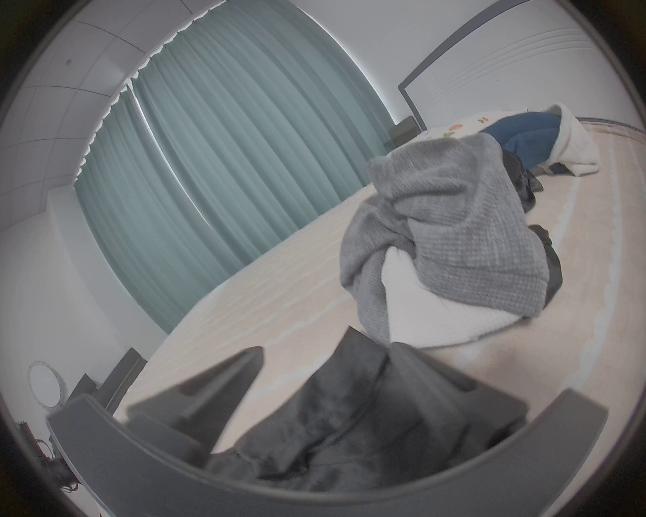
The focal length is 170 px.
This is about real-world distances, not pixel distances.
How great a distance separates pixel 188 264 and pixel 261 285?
56.29 inches

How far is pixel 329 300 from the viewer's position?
0.832ft

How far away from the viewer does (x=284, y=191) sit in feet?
4.111

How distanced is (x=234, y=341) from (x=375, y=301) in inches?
11.88

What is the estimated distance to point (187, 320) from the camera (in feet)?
2.588

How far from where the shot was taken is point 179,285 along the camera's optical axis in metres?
1.495

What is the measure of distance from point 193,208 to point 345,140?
134.9 centimetres

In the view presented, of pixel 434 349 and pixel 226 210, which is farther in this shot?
pixel 226 210

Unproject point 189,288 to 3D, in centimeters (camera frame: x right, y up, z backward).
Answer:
(-137.5, -31.0, -151.6)

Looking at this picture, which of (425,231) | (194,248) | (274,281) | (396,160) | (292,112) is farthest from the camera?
(194,248)

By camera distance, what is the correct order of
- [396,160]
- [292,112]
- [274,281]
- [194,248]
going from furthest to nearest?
1. [194,248]
2. [292,112]
3. [274,281]
4. [396,160]

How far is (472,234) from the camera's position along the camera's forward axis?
76mm

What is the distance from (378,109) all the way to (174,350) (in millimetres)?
1936

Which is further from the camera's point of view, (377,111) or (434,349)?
(377,111)

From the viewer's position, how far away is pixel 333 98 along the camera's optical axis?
1.040 m

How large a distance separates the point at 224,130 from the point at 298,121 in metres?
0.572

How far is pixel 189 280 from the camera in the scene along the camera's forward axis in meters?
1.481

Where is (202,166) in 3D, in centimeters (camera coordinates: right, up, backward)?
(-95.1, 73.1, -110.6)

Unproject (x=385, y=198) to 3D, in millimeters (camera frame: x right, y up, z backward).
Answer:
(69, 67, -180)

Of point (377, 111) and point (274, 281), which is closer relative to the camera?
point (274, 281)

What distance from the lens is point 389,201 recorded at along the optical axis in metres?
0.174

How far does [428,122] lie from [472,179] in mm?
1156

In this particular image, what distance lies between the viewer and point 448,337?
9.2 centimetres
